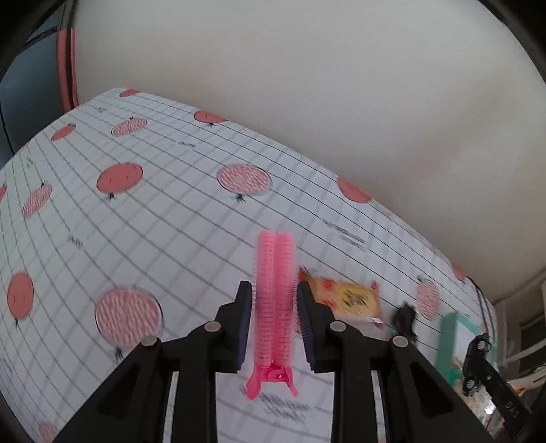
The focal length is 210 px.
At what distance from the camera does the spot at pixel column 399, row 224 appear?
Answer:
It's 30.9 centimeters away.
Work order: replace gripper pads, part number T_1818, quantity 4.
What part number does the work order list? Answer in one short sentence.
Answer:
The part number listed is T_1818.
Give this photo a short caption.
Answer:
Robot gripper over a patterned table
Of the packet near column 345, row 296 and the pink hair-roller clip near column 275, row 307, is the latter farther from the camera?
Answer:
nope
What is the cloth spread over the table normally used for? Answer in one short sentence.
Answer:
It is used to cover and protect a table.
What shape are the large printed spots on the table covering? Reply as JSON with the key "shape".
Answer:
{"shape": "round"}
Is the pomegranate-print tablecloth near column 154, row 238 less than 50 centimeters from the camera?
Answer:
yep
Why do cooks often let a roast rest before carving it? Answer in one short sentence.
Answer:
Resting helps the meat keep its juices when it is cut.
